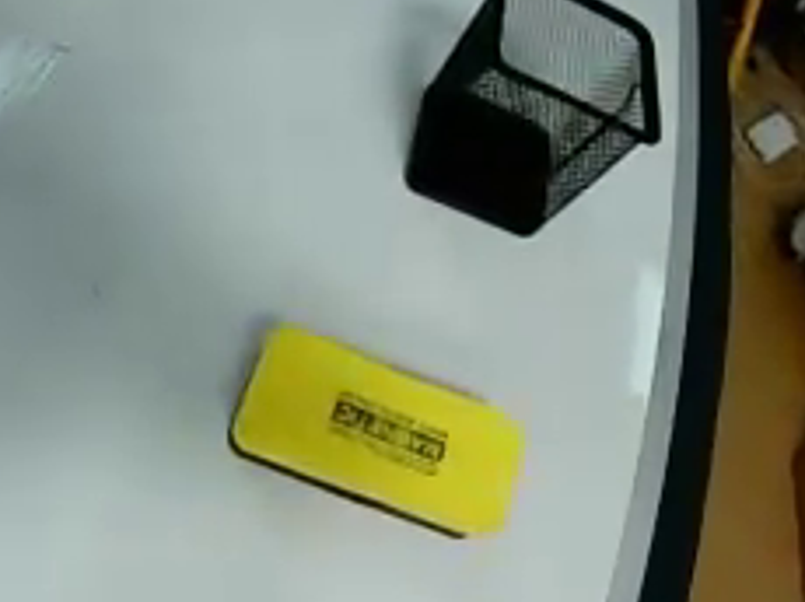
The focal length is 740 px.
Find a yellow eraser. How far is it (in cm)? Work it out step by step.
Position in the image: (330, 418)
Opposite edges: (249, 384), (512, 482)
Span in pixels = sqrt((512 - 249)^2 + (482 - 384)^2) = 281 px
Actual span: about 10.8 cm
Distance = focal length * actual span / span in pixels = 740 * 10.8 / 281 = 28.4 cm
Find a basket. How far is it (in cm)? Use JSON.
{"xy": [540, 103], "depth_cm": 26.1}
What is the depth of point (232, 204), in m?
0.311
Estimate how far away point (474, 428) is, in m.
0.281
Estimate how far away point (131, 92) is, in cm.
31.4
